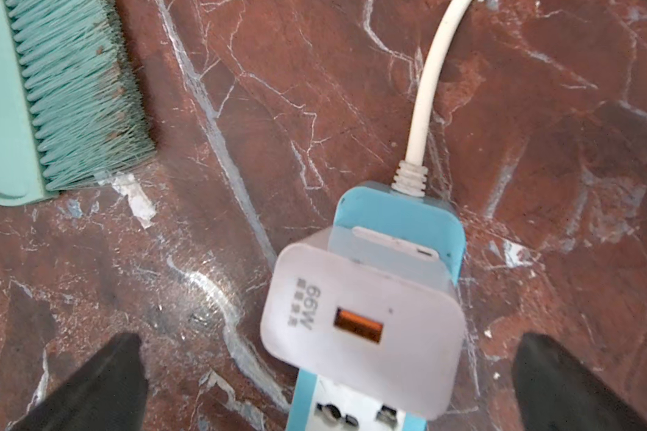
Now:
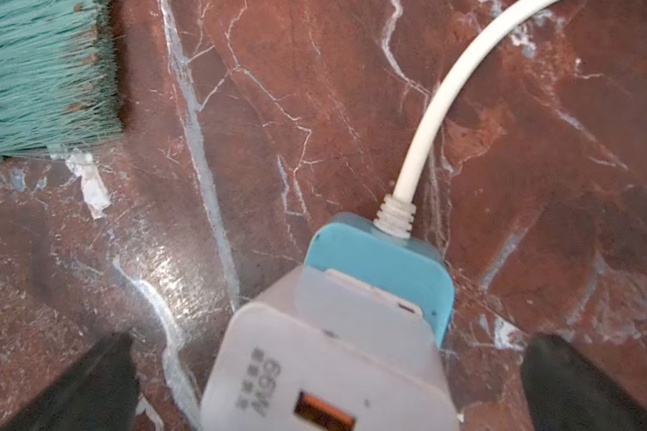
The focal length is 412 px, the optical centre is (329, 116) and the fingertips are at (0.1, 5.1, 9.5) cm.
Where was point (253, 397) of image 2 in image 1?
[301, 316]
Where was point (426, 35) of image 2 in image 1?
[401, 9]
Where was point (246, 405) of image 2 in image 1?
[295, 322]
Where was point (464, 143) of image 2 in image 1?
[450, 96]
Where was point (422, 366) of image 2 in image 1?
[437, 285]
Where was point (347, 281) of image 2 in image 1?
[371, 235]
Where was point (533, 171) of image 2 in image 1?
[514, 107]
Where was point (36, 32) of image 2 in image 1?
[68, 79]
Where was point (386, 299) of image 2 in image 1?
[406, 247]
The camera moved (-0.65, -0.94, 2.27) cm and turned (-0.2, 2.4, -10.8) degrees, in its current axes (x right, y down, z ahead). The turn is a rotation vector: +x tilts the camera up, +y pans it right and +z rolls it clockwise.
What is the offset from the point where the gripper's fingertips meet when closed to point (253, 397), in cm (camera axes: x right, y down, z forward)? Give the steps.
Same point in image 1: (301, 316)
Lens distortion: small
Without the rotation = (301, 316) rotated by (0.2, -2.4, 10.8) degrees = (247, 305)
Shift in y = 305 - 397 = -92 px
Pixels from centre = 305 - 116 = 189 px
Depth = (focal length * move down - pixels from centre * move ahead) / shift = (412 * (-0.94) - 189 * 2.27) / (-92) = (-387.28 - 429.03) / (-92) = -816.31 / (-92) = 8.9 cm
Right of the camera ≈ -1.6 cm
Down from the camera ≈ 5.7 cm
Offset = (right, down, depth) - fingertips = (-1.6, 5.7, 8.9) - (0.1, 5.1, 9.5) = (-1.7, 0.6, -0.6) cm
Between the fingers? yes
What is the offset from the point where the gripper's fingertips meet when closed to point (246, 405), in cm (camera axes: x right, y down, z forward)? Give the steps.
Same point in image 1: (295, 322)
Lens distortion: small
Without the rotation = (295, 322) rotated by (0.2, -2.4, 10.8) degrees = (240, 310)
Shift in y = 310 - 405 = -95 px
Pixels from centre = 310 - 116 = 194 px
Depth = (focal length * move down - pixels from centre * move ahead) / shift = (412 * (-0.94) - 194 * 2.27) / (-95) = (-387.28 - 440.38) / (-95) = -827.66 / (-95) = 8.7 cm
Right of the camera ≈ -1.8 cm
Down from the camera ≈ 5.7 cm
Offset = (right, down, depth) - fingertips = (-1.8, 5.7, 8.7) - (0.1, 5.1, 9.5) = (-1.9, 0.6, -0.8) cm
Between the fingers? yes
